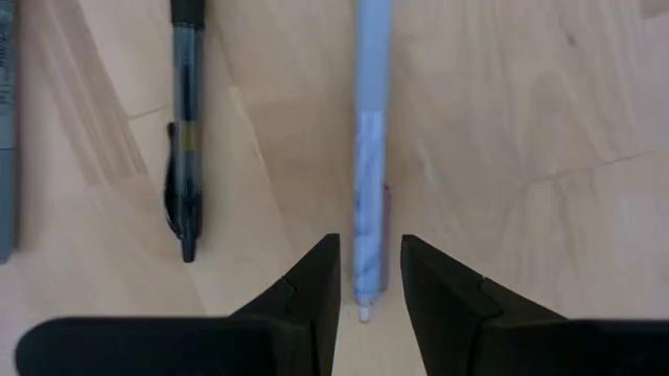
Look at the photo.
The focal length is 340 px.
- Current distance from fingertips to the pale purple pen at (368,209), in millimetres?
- About 20 millimetres.
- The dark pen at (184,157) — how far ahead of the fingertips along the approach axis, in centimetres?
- About 2.6 centimetres.
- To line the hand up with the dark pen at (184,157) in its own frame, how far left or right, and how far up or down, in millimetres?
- Left 67 millimetres, then up 23 millimetres.
